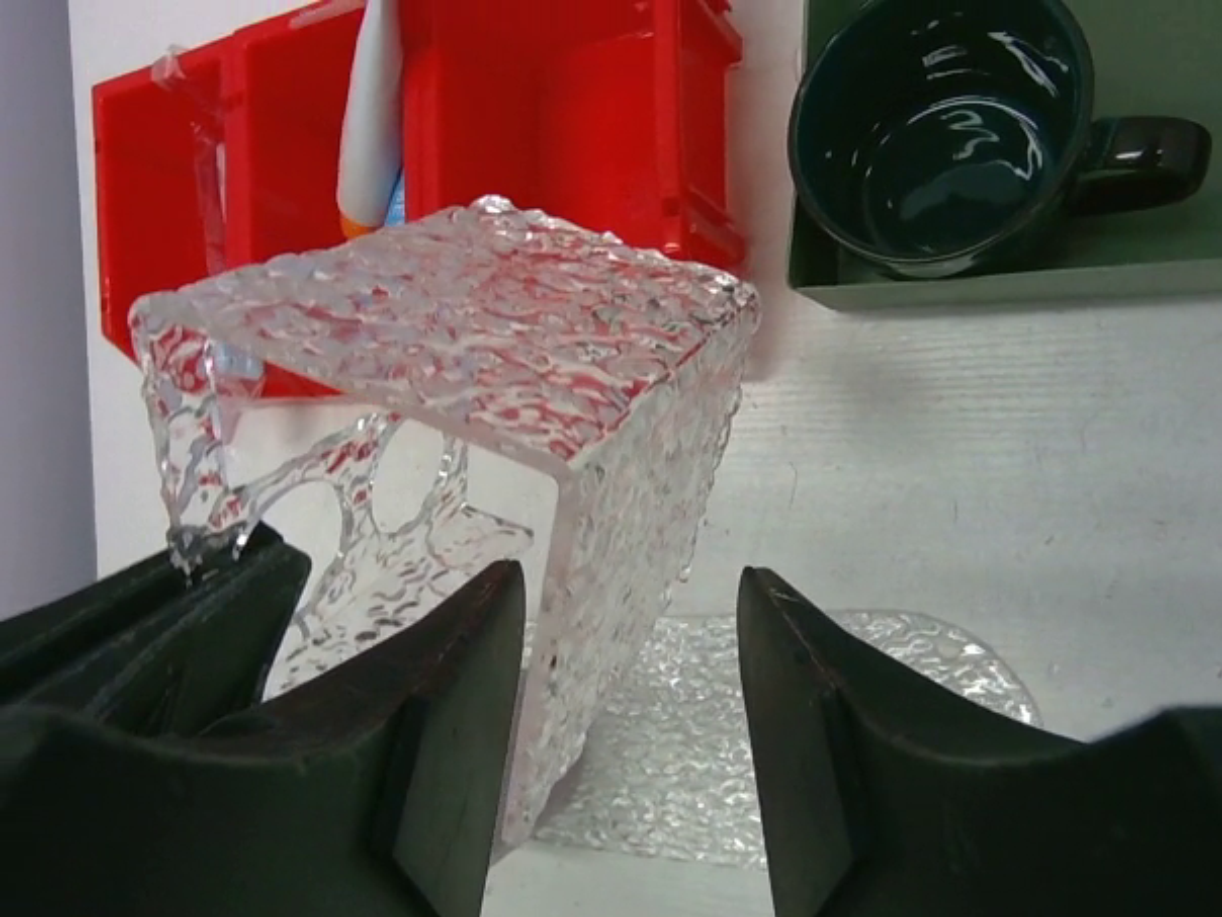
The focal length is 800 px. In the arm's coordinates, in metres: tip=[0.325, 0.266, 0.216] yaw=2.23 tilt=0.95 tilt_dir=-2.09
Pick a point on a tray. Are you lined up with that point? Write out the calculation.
Tray: at (1210, 61)
Where the gripper would land if lowered straight down: (627, 583)
Error right in the image: about 0.117 m
Error up in the image: about 0.166 m
Image right, in the arm's axes = (cos(yaw), sin(yaw)) = (cos(2.23), sin(2.23)) = (-0.612, 0.790)
Image up, in the arm's axes = (-sin(yaw), cos(yaw)) = (-0.790, -0.612)
Move = error right * image right + error up * image up = 0.117 * (-0.612, 0.790) + 0.166 * (-0.790, -0.612) = (-0.203, -0.009) m
Target = tip + move = (0.325, 0.266) + (-0.203, -0.009) = (0.122, 0.257) m
Distance to move = sqrt((-0.203)^2 + (-0.009)^2) = 0.203 m
Lined up (within 0.02 m)? 0.203 >= 0.02, so no
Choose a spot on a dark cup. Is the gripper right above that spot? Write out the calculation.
Dark cup: at (945, 136)
Where the gripper would land if lowered straight down: (627, 583)
Error right in the image: about 0.031 m
Error up in the image: about 0.151 m
Image right, in the arm's axes = (cos(yaw), sin(yaw)) = (cos(2.23), sin(2.23)) = (-0.612, 0.790)
Image up, in the arm's axes = (-sin(yaw), cos(yaw)) = (-0.790, -0.612)
Move = error right * image right + error up * image up = 0.031 * (-0.612, 0.790) + 0.151 * (-0.790, -0.612) = (-0.138, -0.068) m
Target = tip + move = (0.325, 0.266) + (-0.138, -0.068) = (0.187, 0.198) m
Distance to move = sqrt((-0.138)^2 + (-0.068)^2) = 0.154 m
Lined up (within 0.02 m)? 0.154 >= 0.02, so no
